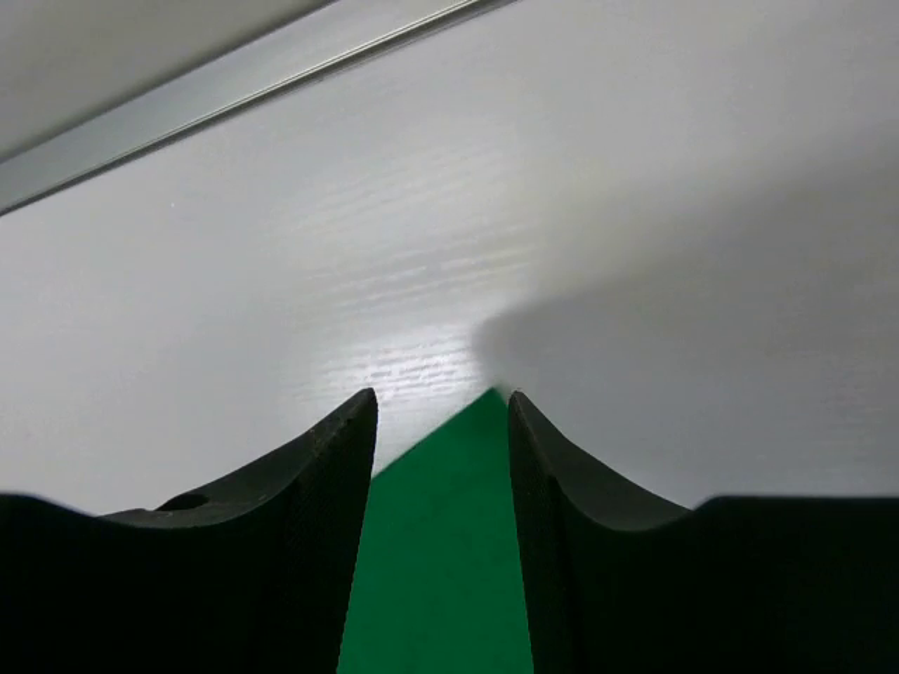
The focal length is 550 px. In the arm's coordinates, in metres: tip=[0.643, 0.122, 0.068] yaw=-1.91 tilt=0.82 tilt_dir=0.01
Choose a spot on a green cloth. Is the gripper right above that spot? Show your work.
Green cloth: pixel (438, 596)
Spot straight below the gripper: (489, 376)
Offset right in the image ≈ -0.019 m
Offset up in the image ≈ -0.085 m
Image right, in the arm's axes = (cos(yaw), sin(yaw)) = (cos(-1.91), sin(-1.91)) = (-0.333, -0.943)
Image up, in the arm's axes = (-sin(yaw), cos(yaw)) = (0.943, -0.333)
Move = offset right × image right + offset up × image up = -0.019 × (-0.333, -0.943) + (-0.085) × (0.943, -0.333) = (-0.074, 0.046) m
New position = tip + move = (0.643, 0.122) + (-0.074, 0.046) = (0.569, 0.168) m
Distance to move = √((-0.074)² + 0.046²) = 0.087 m
Lined up (within 0.02 m)? 0.087 ≥ 0.02, so no
